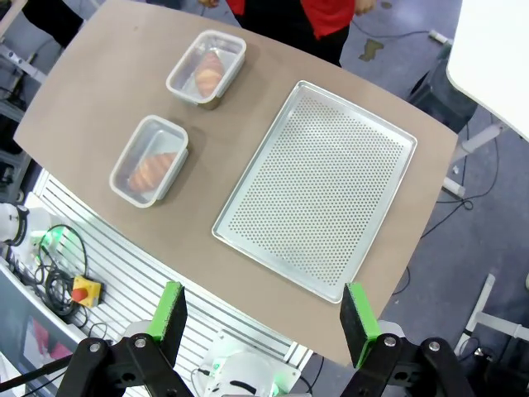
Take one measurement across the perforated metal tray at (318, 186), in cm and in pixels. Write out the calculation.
Real span ~ 31.1 cm
Opposite edges: (255, 154), (381, 224)
Span in the image = sqrt((381 - 255)**2 + (224 - 154)**2) = 144 px
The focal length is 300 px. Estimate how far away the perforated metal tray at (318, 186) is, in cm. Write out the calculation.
Depth = focal length * real span / span in the image = 300 * 31.1 / 144 = 64.8 cm
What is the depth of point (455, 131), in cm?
119.6
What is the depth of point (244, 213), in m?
0.63
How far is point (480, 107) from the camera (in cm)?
151.6
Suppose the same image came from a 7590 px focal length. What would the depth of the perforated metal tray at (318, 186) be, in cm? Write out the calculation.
Depth = focal length * real span / span in the image = 7590 * 31.1 / 144 = 1639.2 cm
